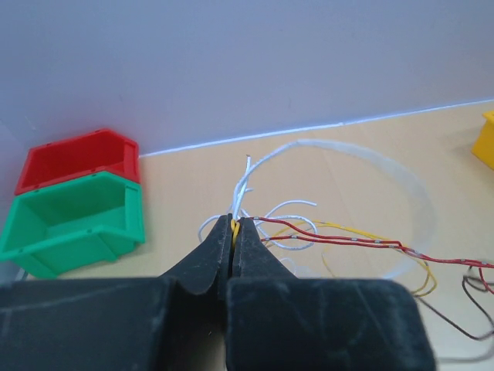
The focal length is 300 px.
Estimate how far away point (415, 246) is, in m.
0.424
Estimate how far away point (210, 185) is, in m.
0.542
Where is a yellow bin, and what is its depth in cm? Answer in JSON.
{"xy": [482, 150], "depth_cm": 50.6}
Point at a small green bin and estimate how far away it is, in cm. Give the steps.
Location: (67, 226)
Opposite edges: (59, 184), (82, 265)
Size in pixels = sqrt((82 - 59)**2 + (265 - 184)**2) = 84 px
Actual size ~ 13.2 cm
Distance = focal length * actual size / size in pixels = 300 * 13.2 / 84 = 47.1 cm
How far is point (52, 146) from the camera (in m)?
0.550
